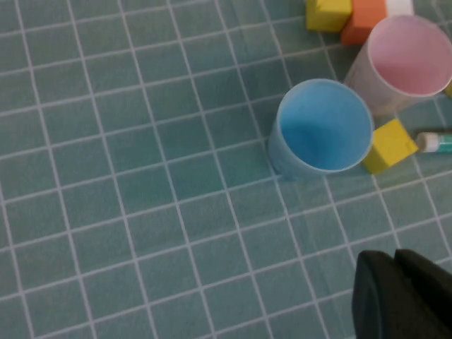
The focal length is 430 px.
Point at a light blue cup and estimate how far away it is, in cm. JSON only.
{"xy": [323, 127], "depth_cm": 40.1}
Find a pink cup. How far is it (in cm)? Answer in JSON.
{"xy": [405, 61], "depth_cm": 39.5}
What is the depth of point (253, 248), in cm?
38.9
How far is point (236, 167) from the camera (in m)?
0.406
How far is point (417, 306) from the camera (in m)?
0.086
